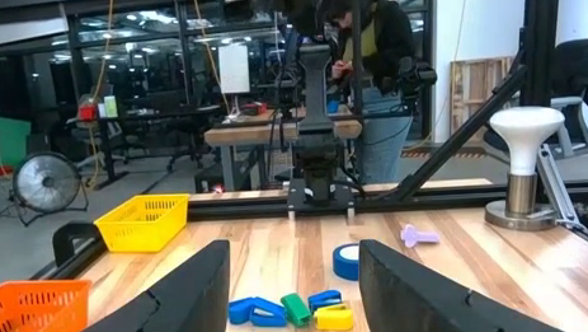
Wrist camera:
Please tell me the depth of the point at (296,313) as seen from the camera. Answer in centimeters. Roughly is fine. Around 43 cm
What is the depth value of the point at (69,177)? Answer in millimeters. Around 3376 mm
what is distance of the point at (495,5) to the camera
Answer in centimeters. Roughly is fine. Around 452 cm
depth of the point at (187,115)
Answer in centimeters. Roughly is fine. Around 387 cm
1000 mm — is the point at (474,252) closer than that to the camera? Yes
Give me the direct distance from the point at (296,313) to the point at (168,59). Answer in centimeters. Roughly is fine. Around 463 cm
